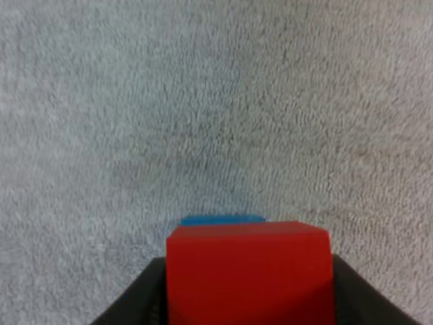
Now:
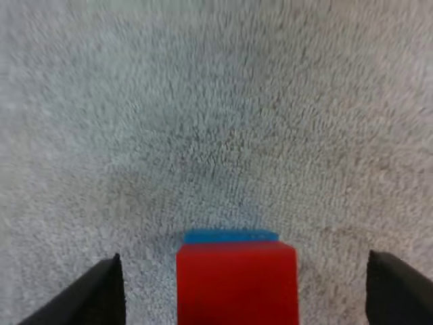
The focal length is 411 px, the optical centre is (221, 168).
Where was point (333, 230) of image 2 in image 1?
[318, 212]
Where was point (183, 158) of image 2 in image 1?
[178, 152]
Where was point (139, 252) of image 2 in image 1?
[141, 238]
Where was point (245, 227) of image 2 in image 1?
[237, 213]
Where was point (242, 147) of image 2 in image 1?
[232, 141]
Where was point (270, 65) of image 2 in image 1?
[254, 66]
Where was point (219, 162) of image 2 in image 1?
[211, 155]
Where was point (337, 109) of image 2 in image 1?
[317, 103]
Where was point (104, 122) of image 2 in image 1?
[106, 124]
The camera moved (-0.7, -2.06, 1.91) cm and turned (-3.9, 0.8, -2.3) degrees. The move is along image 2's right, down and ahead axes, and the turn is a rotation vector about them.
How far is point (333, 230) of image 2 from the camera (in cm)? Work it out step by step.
Match in image 1: (318, 212)
Lens distortion: small
With the camera's turn undone = (318, 212) rotated by (3.9, -0.8, 2.3) degrees = (310, 187)
Parallax in y = 187 - 230 = -43 px
Pixels from centre = 187 - 168 = 19 px
Depth = (focal length * move down - pixels from centre * move ahead) / parallax = (411 * (-2.06) - 19 * 1.91) / (-43) = (-846.66 - 36.29) / (-43) = -882.95 / (-43) = 20.5 cm
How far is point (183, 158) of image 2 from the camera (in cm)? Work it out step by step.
Match in image 1: (178, 152)
Lens distortion: small
With the camera's turn undone = (178, 152) rotated by (3.9, -0.8, 2.3) degrees = (173, 122)
Parallax in y = 122 - 158 = -36 px
Pixels from centre = 122 - 168 = -46 px
Depth = (focal length * move down - pixels from centre * move ahead) / parallax = (411 * (-2.06) - (-46) * 1.91) / (-36) = (-846.66 - (-87.86)) / (-36) = -758.8 / (-36) = 21.1 cm
